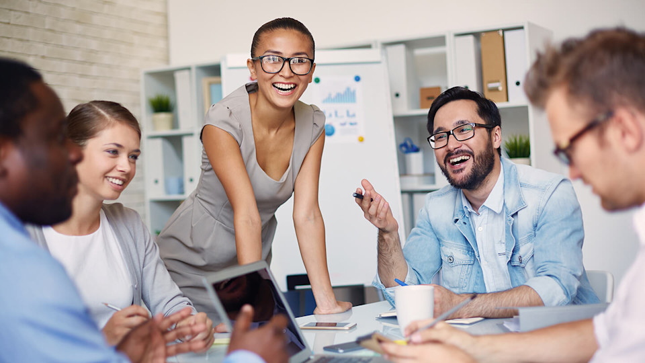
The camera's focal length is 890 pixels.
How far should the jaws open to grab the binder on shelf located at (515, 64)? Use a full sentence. For the binder on shelf located at (515, 64), the width is 8 centimeters.
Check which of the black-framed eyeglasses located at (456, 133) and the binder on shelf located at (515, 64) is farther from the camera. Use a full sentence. Checking the black-framed eyeglasses located at (456, 133) against the binder on shelf located at (515, 64), the farther from the camera turns out to be the binder on shelf.
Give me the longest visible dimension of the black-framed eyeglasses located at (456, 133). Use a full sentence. Lengthwise, the black-framed eyeglasses located at (456, 133) comes in at around 17 centimeters.
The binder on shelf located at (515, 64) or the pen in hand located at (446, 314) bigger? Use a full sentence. The bigger of the two, the binder on shelf located at (515, 64) or the pen in hand located at (446, 314), is the binder on shelf.
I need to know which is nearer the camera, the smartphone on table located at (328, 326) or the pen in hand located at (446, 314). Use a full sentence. Between the smartphone on table located at (328, 326) and the pen in hand located at (446, 314), the lens is nearest to the pen in hand.
